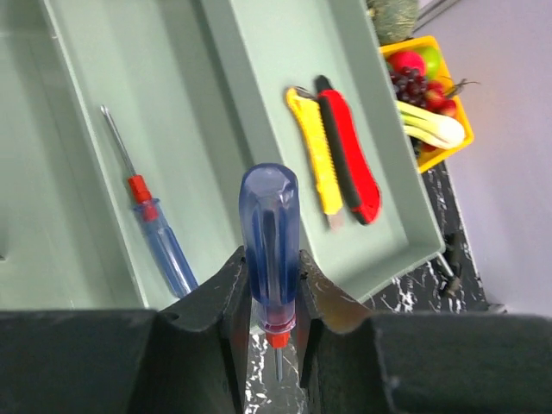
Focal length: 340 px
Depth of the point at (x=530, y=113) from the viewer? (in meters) 0.686 m
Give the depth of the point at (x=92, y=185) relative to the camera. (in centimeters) 39.6 cm
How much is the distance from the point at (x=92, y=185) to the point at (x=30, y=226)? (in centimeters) 7.7 cm
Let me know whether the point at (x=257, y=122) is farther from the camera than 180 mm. yes
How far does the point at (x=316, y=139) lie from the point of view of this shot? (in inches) 12.8 in
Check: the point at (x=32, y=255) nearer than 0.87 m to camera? yes
